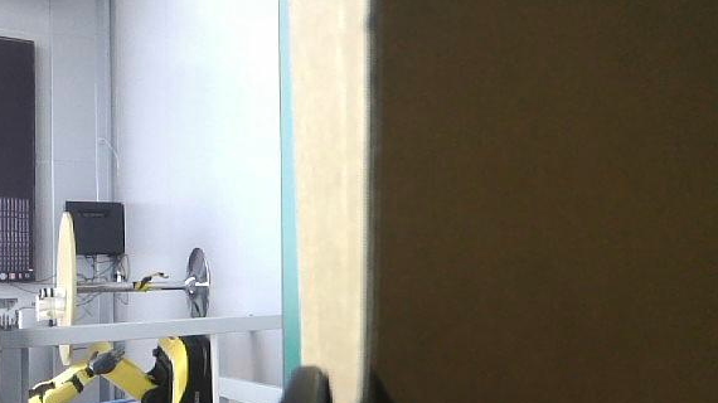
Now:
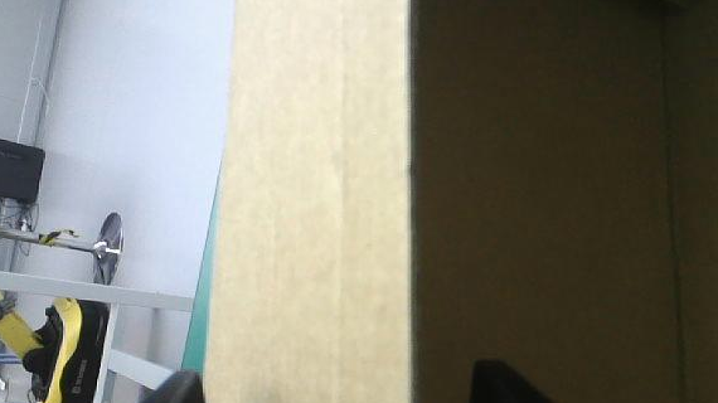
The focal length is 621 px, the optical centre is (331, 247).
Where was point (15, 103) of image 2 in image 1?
[89, 166]
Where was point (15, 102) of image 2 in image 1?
[88, 164]
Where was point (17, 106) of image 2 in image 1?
[90, 168]
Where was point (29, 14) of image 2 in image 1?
[84, 80]
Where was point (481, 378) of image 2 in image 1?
on the gripper
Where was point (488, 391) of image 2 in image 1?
on the gripper
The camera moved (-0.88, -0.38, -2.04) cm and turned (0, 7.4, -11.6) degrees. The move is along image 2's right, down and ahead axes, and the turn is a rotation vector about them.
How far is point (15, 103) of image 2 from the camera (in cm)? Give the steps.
Same point in image 1: (89, 166)
Lens distortion: small
With the camera's turn undone = (89, 166) rotated by (0, -7.4, 11.6) degrees = (15, 103)
Shift in x = 15 - 15 = 0 px, too small to triangulate
Depth ≈ 429.2 cm
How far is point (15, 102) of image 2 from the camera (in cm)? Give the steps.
Same point in image 1: (88, 164)
Lens distortion: small
With the camera's turn undone = (88, 164) rotated by (0, -7.4, 11.6) degrees = (14, 101)
Shift in x = 14 - 15 = -1 px, too small to triangulate
Depth ≈ 429.3 cm
